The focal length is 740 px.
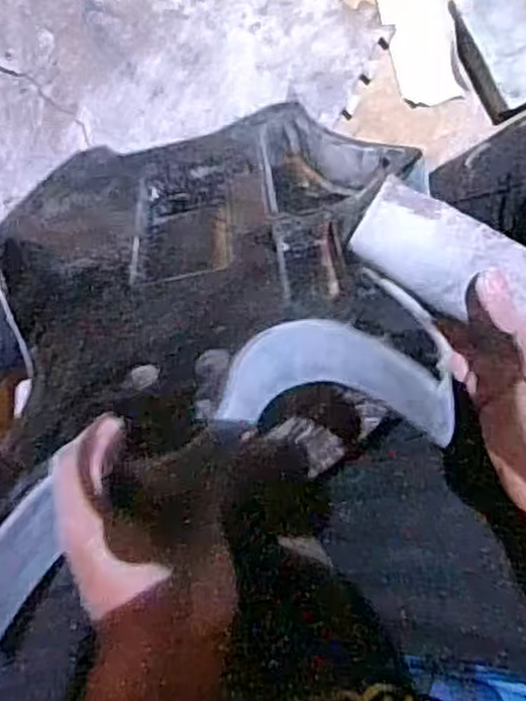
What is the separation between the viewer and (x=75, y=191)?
501 mm

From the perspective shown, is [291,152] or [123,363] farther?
[291,152]

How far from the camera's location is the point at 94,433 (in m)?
0.328

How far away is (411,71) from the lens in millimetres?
569

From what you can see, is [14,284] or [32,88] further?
[32,88]

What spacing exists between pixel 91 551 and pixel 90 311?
5.56 inches

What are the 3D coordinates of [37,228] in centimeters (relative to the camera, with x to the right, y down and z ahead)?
(-15.2, -8.2, 48.3)

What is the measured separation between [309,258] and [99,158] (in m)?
0.192

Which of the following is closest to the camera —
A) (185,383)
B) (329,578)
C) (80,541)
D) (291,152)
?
(80,541)

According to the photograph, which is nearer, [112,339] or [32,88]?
[112,339]

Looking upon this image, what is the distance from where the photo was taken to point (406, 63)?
0.567 metres

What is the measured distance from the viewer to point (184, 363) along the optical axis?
0.370 metres

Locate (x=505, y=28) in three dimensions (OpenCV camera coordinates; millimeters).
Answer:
(174, -232, 529)

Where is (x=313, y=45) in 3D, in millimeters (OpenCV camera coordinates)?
(39, -236, 560)

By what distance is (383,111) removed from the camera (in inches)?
22.76

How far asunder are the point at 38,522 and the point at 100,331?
108mm

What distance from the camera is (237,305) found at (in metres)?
0.389

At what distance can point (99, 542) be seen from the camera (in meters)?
0.326

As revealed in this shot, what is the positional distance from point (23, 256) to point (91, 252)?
0.181 ft

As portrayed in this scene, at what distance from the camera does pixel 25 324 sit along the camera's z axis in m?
0.436

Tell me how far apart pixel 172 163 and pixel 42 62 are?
16.1cm

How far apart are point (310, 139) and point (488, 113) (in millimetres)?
163

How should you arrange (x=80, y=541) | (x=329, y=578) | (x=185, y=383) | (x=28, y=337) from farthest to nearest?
(x=329, y=578), (x=28, y=337), (x=185, y=383), (x=80, y=541)
